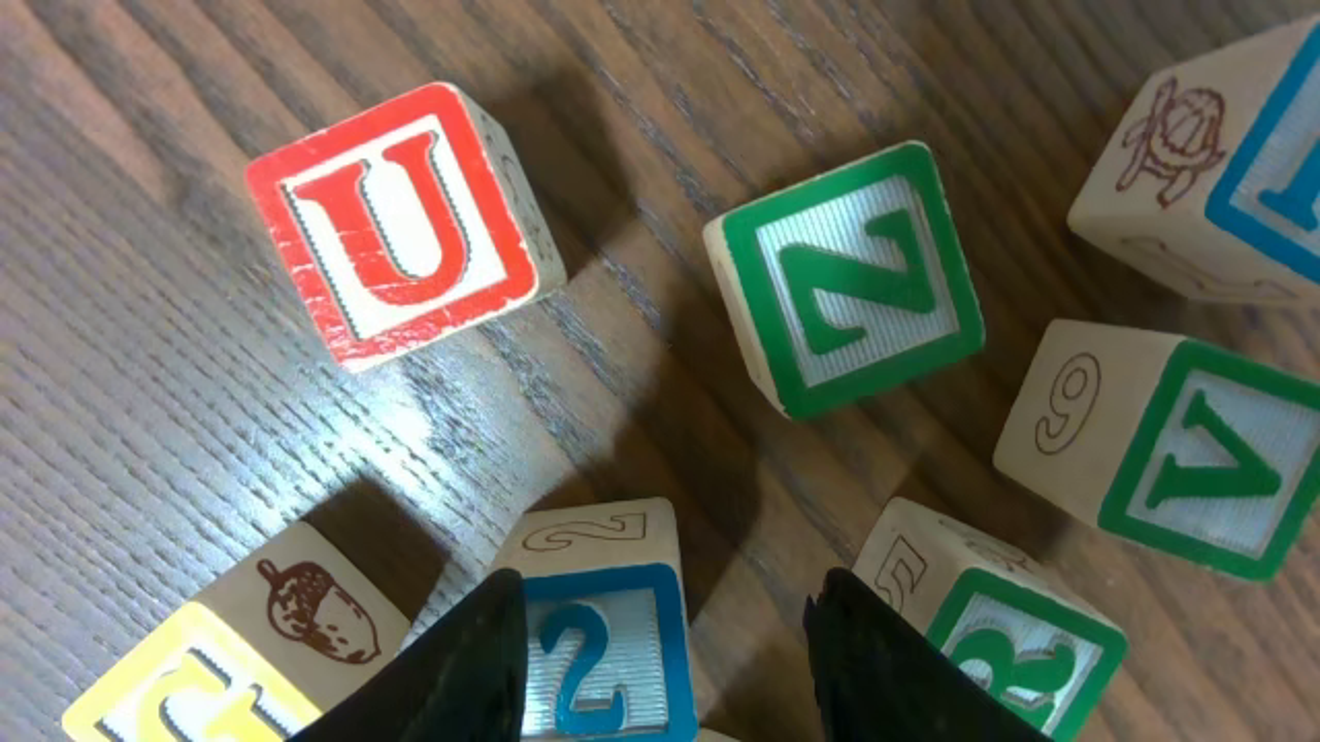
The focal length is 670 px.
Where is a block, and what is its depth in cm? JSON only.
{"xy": [836, 254], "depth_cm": 8.8}
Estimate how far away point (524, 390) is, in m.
0.121
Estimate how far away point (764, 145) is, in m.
0.115
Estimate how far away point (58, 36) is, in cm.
11.0
